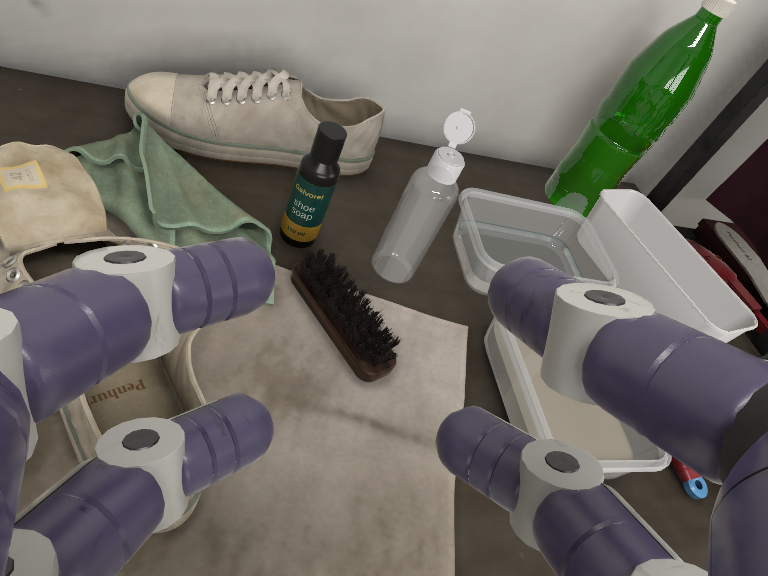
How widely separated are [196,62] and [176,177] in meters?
0.171

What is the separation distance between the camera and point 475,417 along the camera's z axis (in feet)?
0.663

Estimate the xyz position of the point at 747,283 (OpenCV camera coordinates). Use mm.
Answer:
(555, -7, 866)

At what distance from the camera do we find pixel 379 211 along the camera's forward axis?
646 mm

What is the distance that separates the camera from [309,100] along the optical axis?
0.649 meters

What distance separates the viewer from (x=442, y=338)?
1.794 feet

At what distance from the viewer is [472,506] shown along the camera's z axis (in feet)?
1.453

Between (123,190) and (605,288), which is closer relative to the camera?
(605,288)

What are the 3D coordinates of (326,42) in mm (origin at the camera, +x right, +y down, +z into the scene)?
(-65, -277, 639)

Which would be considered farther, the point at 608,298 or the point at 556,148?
the point at 556,148

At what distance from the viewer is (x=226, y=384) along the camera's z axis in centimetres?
43.5

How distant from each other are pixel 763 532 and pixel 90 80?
70.3 centimetres

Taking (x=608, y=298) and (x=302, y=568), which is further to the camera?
(x=302, y=568)

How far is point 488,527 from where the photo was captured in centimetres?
43.6

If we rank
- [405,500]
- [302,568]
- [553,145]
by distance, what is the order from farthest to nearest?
[553,145] → [405,500] → [302,568]

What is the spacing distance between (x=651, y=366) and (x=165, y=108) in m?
0.555

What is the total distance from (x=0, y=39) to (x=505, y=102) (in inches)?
22.68

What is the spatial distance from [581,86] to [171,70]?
1.702 feet

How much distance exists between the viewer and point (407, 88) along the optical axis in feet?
2.320

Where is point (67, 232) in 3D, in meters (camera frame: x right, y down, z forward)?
(-0.224, -0.039, 0.401)

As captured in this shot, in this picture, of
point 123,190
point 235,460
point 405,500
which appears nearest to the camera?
point 235,460

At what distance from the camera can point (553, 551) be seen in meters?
0.161

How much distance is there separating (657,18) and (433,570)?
0.688m
